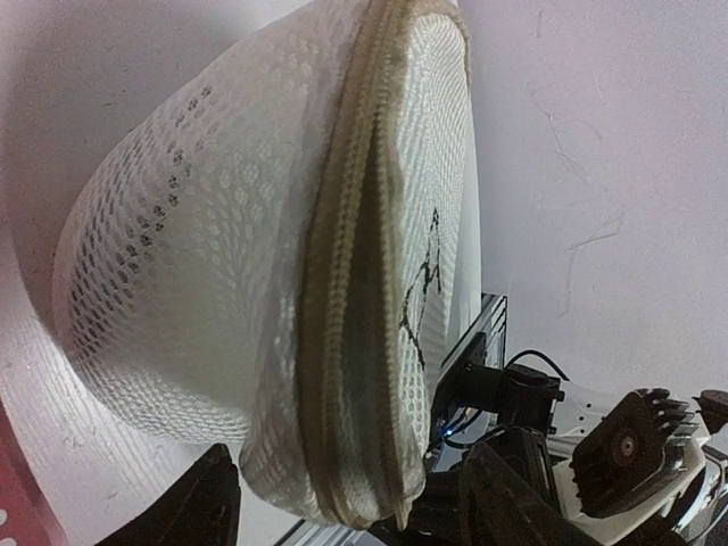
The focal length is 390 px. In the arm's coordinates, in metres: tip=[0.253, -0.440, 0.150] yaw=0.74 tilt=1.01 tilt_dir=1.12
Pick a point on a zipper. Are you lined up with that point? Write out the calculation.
Zipper: at (342, 296)
Spot straight below the gripper: (125, 351)
Error right in the picture ≈ -0.021 m, after correcting for the viewing angle (in raw pixels, the point is right of the landing spot)
Error up in the picture ≈ 0.051 m
Picture right, in the arm's axes = (cos(yaw), sin(yaw)) = (cos(0.74), sin(0.74)) = (0.738, 0.674)
Picture up, in the arm's axes = (-sin(yaw), cos(yaw)) = (-0.674, 0.738)
Move = error right × picture right + error up × picture up = -0.021 × (0.738, 0.674) + 0.051 × (-0.674, 0.738) = (-0.050, 0.023) m
Target = tip + move = (0.253, -0.440) + (-0.050, 0.023) = (0.203, -0.417) m
Length of the move = √((-0.050)² + 0.023²) = 0.055 m
Lined up (within 0.02 m)? 0.055 ≥ 0.02, so no
